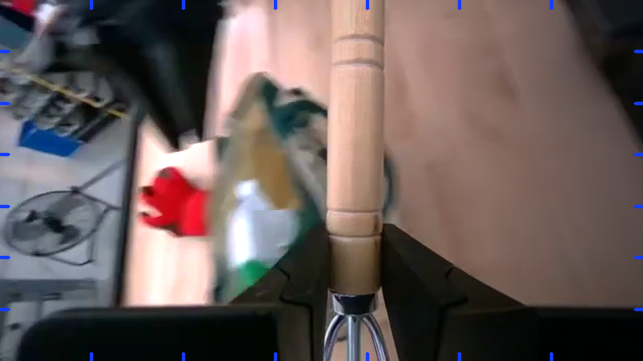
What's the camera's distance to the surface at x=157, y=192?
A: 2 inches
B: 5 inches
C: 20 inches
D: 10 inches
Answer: C
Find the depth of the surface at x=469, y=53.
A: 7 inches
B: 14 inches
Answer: B
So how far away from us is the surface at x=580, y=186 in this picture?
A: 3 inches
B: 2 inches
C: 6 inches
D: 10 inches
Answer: D
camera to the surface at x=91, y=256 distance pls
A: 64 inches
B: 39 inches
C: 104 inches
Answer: C
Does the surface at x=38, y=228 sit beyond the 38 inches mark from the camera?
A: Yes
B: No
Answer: A
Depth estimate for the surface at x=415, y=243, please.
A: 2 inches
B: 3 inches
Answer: B
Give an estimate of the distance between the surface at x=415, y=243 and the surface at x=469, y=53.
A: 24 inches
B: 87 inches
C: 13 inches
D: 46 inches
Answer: C
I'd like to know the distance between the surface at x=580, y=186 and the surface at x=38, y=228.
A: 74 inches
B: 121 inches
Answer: B
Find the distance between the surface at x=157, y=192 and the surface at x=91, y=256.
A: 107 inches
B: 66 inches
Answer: A
